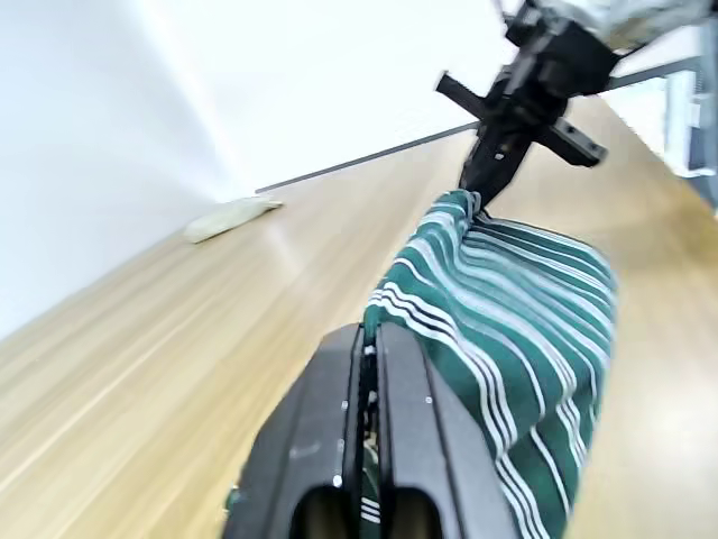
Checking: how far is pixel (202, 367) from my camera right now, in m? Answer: Its depth is about 0.333 meters.
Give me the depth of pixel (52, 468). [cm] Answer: Its depth is about 28.4 centimeters.
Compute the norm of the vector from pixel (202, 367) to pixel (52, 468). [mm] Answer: The distance is about 140 millimeters.
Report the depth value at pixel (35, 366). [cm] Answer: The camera is 45.2 centimeters from pixel (35, 366).
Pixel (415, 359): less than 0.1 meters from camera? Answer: Yes.
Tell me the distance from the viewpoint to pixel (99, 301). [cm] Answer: That's 59.7 centimeters.
